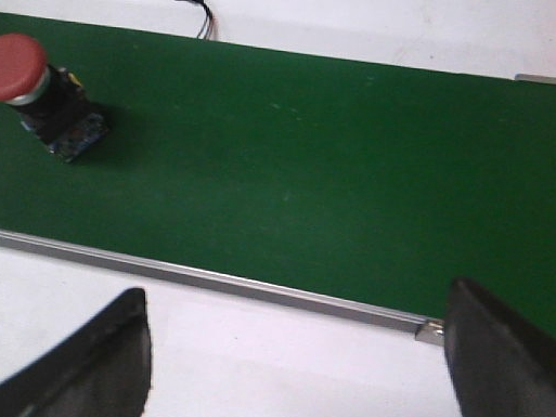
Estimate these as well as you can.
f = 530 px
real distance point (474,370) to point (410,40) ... 36 cm
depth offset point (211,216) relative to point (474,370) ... 21 cm
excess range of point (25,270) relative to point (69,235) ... 7 cm
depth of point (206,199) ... 31 cm
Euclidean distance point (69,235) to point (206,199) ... 8 cm
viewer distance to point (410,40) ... 41 cm
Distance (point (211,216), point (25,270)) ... 16 cm
